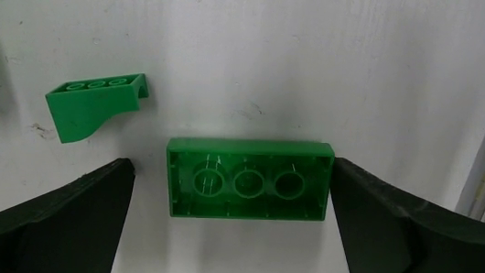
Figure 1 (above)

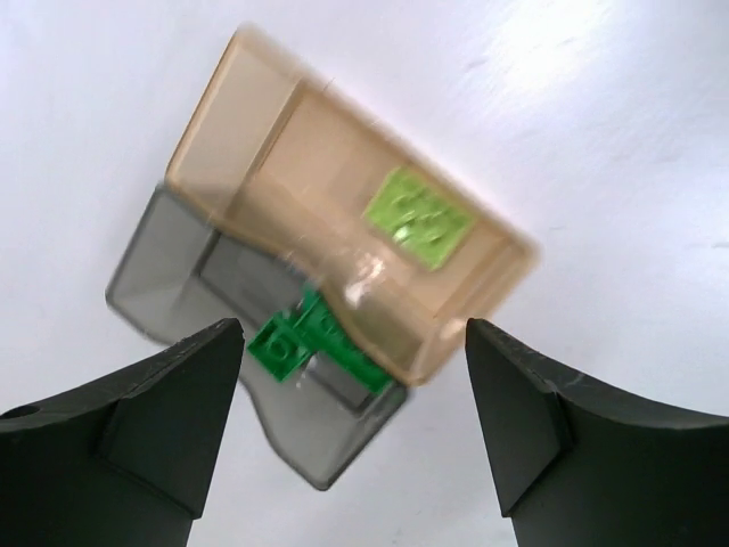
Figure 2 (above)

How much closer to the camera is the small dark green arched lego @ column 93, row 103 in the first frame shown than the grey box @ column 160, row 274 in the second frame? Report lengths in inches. 5.5
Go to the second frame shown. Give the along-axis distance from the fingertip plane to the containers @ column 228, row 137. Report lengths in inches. 4.9
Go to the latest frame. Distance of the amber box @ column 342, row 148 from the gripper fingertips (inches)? 5.4
